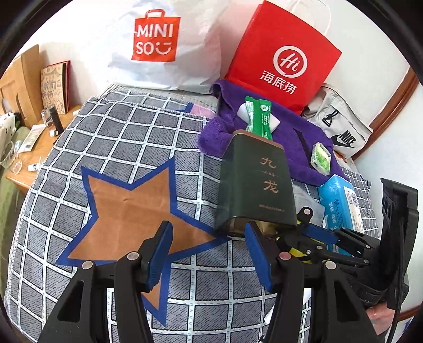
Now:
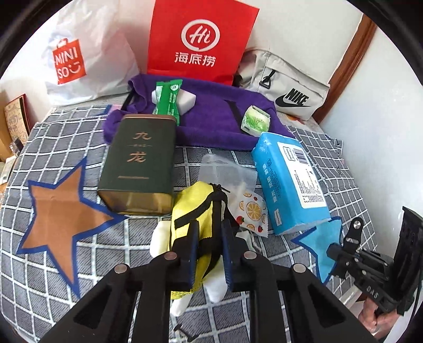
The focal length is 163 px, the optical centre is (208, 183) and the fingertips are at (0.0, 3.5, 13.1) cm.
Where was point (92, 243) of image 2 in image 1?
[190, 265]
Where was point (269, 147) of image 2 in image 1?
[338, 189]
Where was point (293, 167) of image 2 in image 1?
[351, 209]
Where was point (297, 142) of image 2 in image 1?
[351, 186]
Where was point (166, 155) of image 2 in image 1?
[290, 189]
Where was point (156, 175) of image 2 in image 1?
[288, 208]
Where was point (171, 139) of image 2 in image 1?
[287, 171]
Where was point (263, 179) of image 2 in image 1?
[328, 214]
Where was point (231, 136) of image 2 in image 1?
[312, 173]
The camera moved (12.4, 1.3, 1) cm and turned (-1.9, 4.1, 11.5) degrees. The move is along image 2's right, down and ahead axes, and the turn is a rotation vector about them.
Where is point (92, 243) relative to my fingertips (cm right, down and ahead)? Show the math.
In image 1: (190, 265)
Lens distortion: too large to triangulate
Depth ≈ 14.5 cm
Right of the camera ≈ -13.7 cm
Down from the camera ≈ 7.1 cm
From the fingertips = (right, down, depth) - fingertips = (-13.7, 7.1, 14.5) - (0.0, 3.5, 13.1) = (-13.7, 3.6, 1.4) cm
Between the fingers? no
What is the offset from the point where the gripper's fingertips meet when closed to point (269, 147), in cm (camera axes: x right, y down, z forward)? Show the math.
In image 1: (338, 189)
Lens distortion: too large to triangulate
Depth ≈ 22.9 cm
Right of the camera ≈ 9.1 cm
Down from the camera ≈ -5.4 cm
From the fingertips = (right, down, depth) - fingertips = (9.1, -5.4, 22.9) - (0.0, 3.5, 13.1) = (9.1, -8.9, 9.8) cm
Between the fingers? no
